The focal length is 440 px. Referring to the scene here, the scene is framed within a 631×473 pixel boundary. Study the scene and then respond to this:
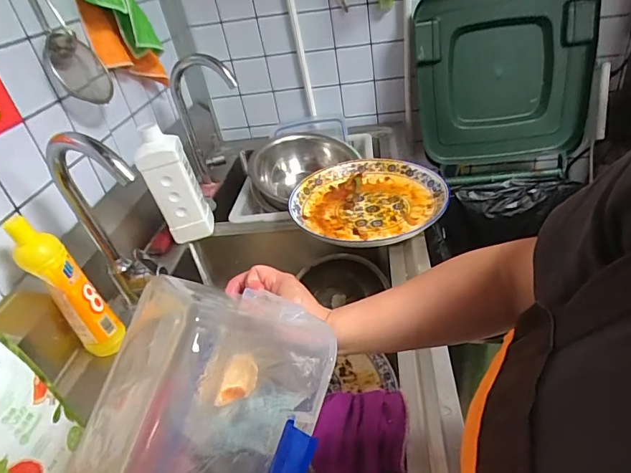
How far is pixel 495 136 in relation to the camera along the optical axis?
3.787 ft

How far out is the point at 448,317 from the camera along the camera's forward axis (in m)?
0.42

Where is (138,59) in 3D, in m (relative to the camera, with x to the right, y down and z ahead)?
(-0.387, -0.391, 0.986)

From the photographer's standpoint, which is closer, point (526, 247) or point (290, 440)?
point (290, 440)

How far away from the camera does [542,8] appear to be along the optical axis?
1007 millimetres

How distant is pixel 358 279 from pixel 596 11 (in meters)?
0.84

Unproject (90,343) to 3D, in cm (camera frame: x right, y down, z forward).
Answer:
(-32.6, 15.6, 65.7)

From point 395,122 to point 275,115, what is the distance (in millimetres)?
435

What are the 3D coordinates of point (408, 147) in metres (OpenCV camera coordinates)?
(0.273, -0.261, 1.262)

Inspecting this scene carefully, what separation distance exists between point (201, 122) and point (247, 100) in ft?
0.52

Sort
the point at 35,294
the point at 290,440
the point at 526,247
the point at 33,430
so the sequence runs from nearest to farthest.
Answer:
the point at 290,440, the point at 526,247, the point at 33,430, the point at 35,294

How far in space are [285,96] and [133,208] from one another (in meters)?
0.64

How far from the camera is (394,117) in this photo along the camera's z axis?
1.28 meters

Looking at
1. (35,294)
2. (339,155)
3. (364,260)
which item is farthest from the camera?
(339,155)

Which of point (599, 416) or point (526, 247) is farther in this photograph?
point (526, 247)

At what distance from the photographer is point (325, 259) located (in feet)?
2.78

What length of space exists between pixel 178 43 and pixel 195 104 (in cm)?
20.3

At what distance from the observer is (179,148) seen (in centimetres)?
85.6

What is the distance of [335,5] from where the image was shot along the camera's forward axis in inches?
44.54

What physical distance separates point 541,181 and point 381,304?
2.916 feet

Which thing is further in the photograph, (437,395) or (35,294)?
(35,294)

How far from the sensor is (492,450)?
0.801 ft

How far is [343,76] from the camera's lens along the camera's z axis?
123.8 centimetres
